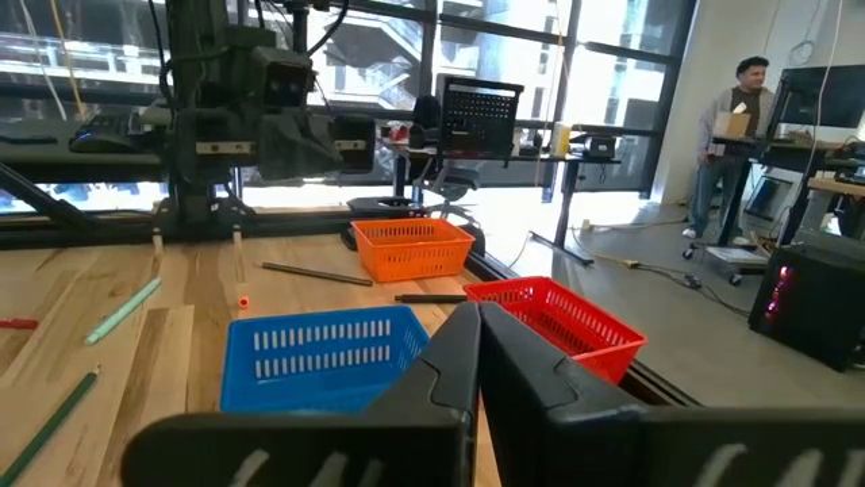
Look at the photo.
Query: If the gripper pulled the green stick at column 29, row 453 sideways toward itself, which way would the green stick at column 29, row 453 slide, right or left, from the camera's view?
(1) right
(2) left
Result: 1
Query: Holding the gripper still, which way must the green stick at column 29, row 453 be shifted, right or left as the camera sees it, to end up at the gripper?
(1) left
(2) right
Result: 2
